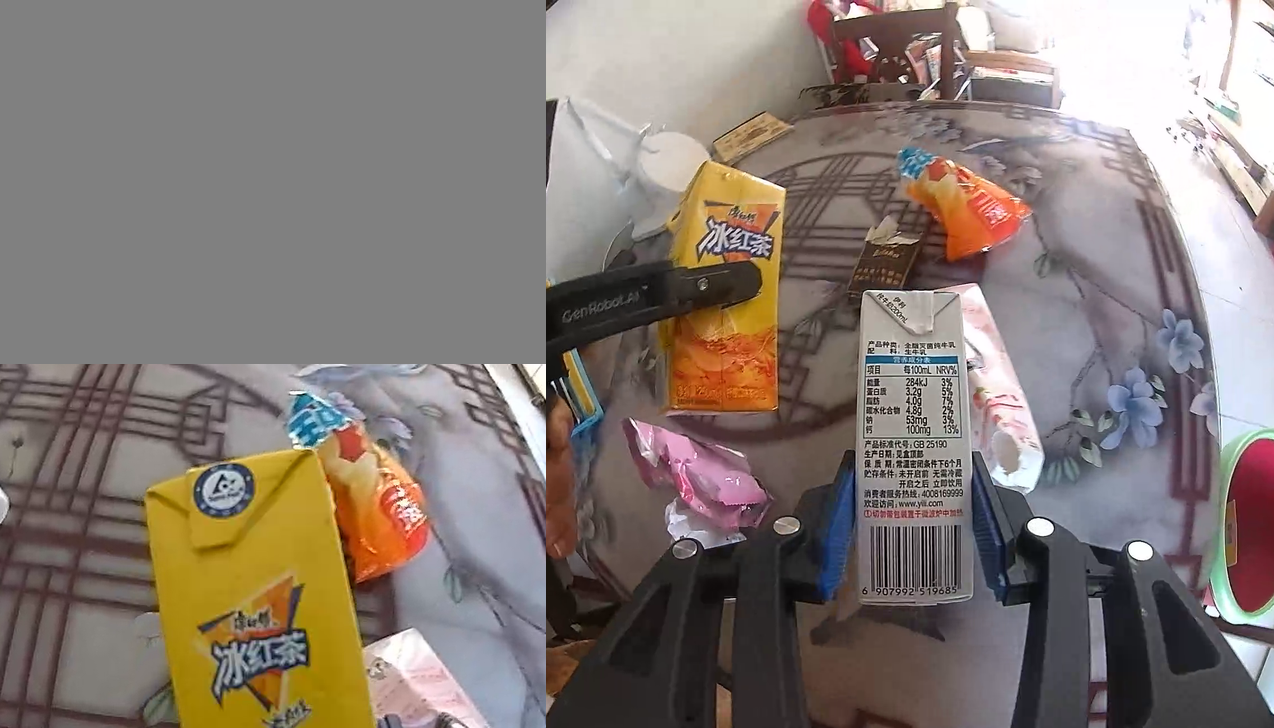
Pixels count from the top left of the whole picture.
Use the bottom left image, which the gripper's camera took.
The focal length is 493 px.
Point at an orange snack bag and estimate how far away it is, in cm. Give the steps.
Position in the image: (378, 495)
Edge pixels: (326, 400), (402, 566)
Apparent size = sqrt((402 - 326)^2 + (566 - 400)^2) = 183 px
Real size: about 11.7 cm
Depth = focal length * real size / apparent size = 493 * 11.7 / 183 = 31.5 cm
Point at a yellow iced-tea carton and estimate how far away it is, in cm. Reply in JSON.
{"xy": [273, 678], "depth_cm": 8.6}
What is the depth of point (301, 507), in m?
0.09
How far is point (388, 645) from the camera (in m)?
0.27
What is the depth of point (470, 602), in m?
0.34
